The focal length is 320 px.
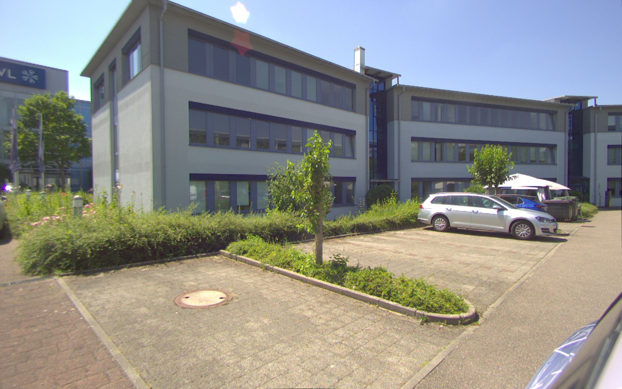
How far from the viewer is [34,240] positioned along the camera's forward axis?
18.2 feet

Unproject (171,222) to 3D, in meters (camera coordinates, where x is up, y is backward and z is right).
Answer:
(-0.64, -6.80, -2.86)

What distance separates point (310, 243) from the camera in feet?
28.3

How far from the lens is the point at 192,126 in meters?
15.1

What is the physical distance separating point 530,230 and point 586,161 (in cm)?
3185

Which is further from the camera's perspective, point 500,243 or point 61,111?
point 61,111

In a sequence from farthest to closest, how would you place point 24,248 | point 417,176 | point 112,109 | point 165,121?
point 417,176
point 112,109
point 165,121
point 24,248

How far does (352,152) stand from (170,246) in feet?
59.5

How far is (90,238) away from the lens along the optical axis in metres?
5.51

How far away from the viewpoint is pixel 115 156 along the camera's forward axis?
19374mm

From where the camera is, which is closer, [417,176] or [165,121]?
[165,121]

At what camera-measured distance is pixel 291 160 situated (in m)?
5.21

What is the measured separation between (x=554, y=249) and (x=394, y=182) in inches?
685

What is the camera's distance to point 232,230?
295 inches

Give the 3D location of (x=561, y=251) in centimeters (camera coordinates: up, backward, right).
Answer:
(-147, -810, 642)

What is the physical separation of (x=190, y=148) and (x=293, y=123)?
6.63m

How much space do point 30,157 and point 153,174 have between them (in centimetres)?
2861

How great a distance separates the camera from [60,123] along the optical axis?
34.4 metres

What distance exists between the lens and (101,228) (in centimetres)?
598

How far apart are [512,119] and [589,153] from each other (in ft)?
36.0

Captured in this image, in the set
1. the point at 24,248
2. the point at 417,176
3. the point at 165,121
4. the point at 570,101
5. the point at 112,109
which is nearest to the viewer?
the point at 24,248

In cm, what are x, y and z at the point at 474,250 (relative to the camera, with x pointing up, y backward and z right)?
(-147, -819, 427)

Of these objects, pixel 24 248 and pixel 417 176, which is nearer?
pixel 24 248
